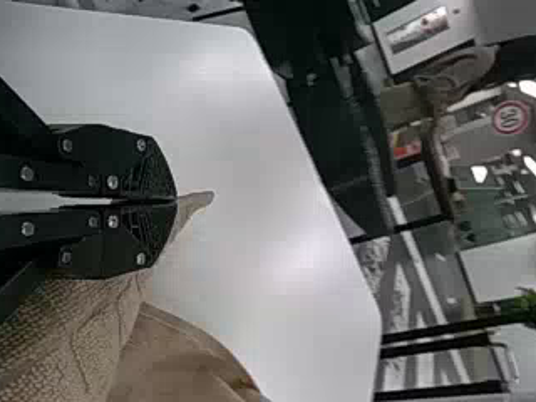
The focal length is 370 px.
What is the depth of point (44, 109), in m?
0.24
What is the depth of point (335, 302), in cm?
55.2
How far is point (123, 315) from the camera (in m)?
0.23
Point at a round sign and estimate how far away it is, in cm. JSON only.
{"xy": [511, 116], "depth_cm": 460.5}
